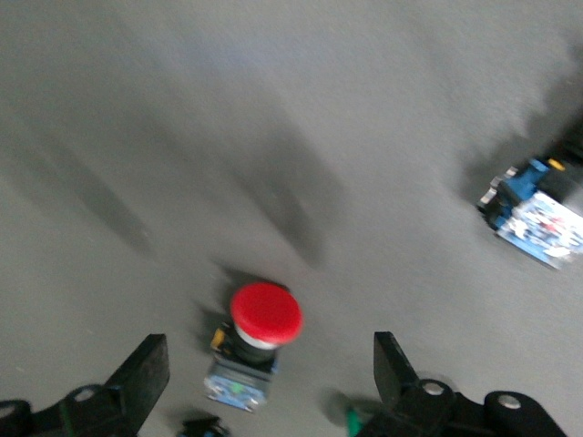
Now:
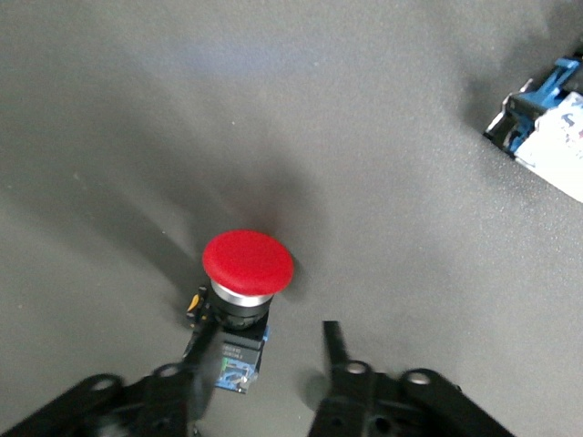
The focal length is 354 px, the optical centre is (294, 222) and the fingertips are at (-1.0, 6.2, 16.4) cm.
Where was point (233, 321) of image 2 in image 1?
[249, 357]
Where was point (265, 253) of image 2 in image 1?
[281, 310]
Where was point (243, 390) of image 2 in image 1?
[252, 409]
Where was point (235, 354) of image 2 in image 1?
[248, 382]
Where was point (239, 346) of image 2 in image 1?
[251, 376]
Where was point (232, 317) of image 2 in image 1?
[249, 354]
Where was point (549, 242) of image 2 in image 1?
[535, 293]
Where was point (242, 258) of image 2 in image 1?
[262, 311]
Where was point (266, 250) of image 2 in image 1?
[282, 307]
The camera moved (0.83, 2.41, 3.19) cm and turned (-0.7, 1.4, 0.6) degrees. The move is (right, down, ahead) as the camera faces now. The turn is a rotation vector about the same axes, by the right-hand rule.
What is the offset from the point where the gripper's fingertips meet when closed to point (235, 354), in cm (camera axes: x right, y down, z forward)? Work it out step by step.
Same point in image 1: (248, 382)
Lens distortion: small
With the camera's turn undone = (248, 382) rotated by (0.7, -1.4, -0.6) degrees = (241, 378)
Parallax in y = 378 − 354 = 24 px
Pixels from centre = 378 − 222 = 156 px
Depth = (focal length × move down − pixels from centre × move ahead) / parallax = (354 × 2.41 − 156 × 3.19) / 24 = (853.14 − 497.64) / 24 = 355.5 / 24 = 14.8 cm
Right of the camera = (x − centre x) × depth / focal length = (235 − 294) × 14.8 / 354 = -2.5 cm
Down from the camera = (y − centre y) × depth / focal length = (354 − 222) × 14.8 / 354 = 5.5 cm
From the fingertips = (right, down, depth) − fingertips = (-2.5, 5.5, 14.8) − (-1.0, 6.2, 16.4) = (-1.5, -0.7, -1.6) cm
Would the fingertips close on that exact spot? yes
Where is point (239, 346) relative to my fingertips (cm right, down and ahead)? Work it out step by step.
Same point in image 1: (251, 376)
Lens distortion: small
With the camera's turn undone = (251, 376) rotated by (0.7, -1.4, -0.6) degrees = (244, 372)
Parallax in y = 372 − 346 = 26 px
Pixels from centre = 372 − 222 = 150 px
Depth = (focal length × move down − pixels from centre × move ahead) / parallax = (354 × 2.41 − 150 × 3.19) / 26 = (853.14 − 478.5) / 26 = 374.64 / 26 = 14.4 cm
Right of the camera = (x − centre x) × depth / focal length = (239 − 294) × 14.4 / 354 = -2.2 cm
Down from the camera = (y − centre y) × depth / focal length = (346 − 222) × 14.4 / 354 = 5.0 cm
From the fingertips = (right, down, depth) − fingertips = (-2.2, 5.0, 14.4) − (-1.0, 6.2, 16.4) = (-1.2, -1.2, -2.0) cm
Would the fingertips close on that exact spot? maybe
